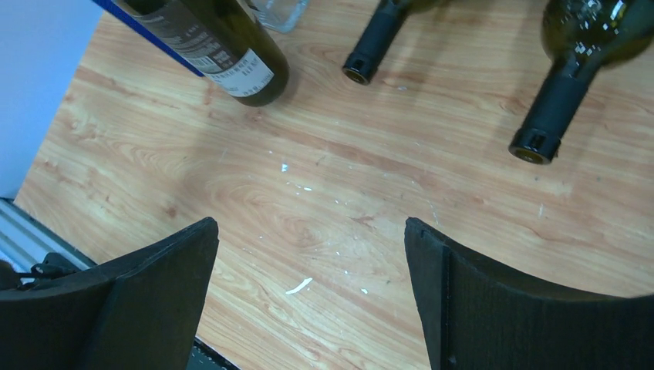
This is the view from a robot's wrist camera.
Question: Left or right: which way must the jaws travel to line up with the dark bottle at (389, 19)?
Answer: right

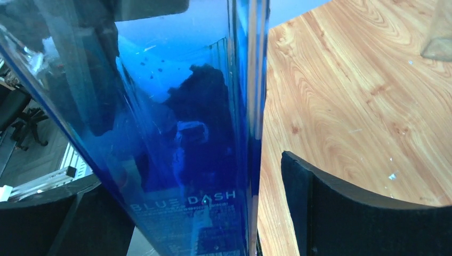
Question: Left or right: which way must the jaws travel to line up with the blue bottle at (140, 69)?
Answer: left

